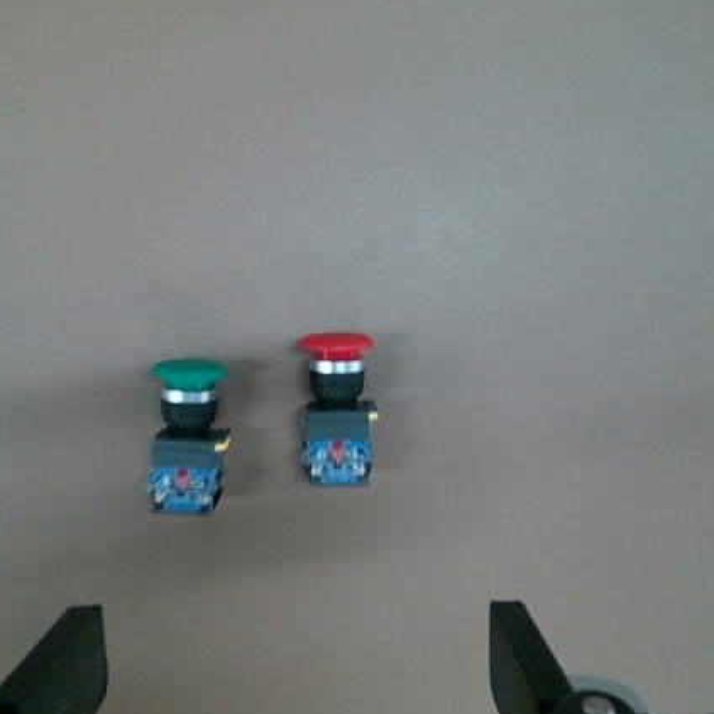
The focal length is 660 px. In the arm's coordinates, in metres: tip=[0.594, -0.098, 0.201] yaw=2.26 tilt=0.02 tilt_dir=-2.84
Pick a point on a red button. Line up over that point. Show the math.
Red button: pixel (337, 403)
Spot straight below the gripper: (314, 455)
Error right in the picture ≈ 0.012 m
Error up in the picture ≈ 0.027 m
Picture right, in the arm's axes = (cos(yaw), sin(yaw)) = (cos(2.26), sin(2.26)) = (-0.636, 0.772)
Picture up, in the arm's axes = (-sin(yaw), cos(yaw)) = (-0.772, -0.636)
Move = error right * picture right + error up * picture up = 0.012 * (-0.636, 0.772) + 0.027 * (-0.772, -0.636) = (-0.028, -0.008) m
Goal = tip + move = (0.594, -0.098) + (-0.028, -0.008) = (0.566, -0.106) m
Length of the move = sqrt((-0.028)^2 + (-0.008)^2) = 0.029 m
Lined up already (within 0.02 m)? 0.029 >= 0.02, so no
